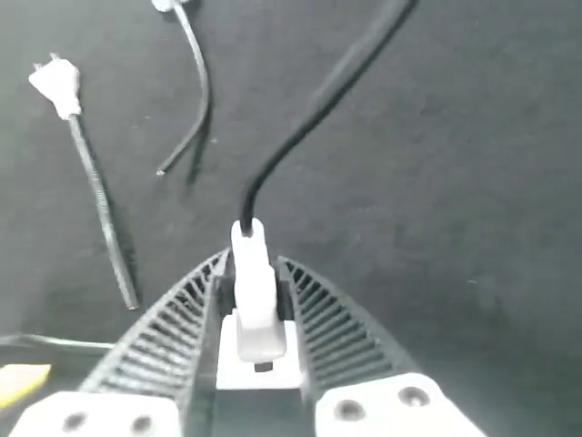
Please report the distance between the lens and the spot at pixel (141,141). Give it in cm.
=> About 22.2 cm
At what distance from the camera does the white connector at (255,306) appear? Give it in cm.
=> About 11.9 cm
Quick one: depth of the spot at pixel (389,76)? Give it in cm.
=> About 19.8 cm
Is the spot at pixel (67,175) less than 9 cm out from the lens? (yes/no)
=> No
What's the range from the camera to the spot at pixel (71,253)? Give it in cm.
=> About 20.4 cm
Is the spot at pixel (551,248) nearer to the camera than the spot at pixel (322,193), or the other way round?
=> The spot at pixel (551,248)
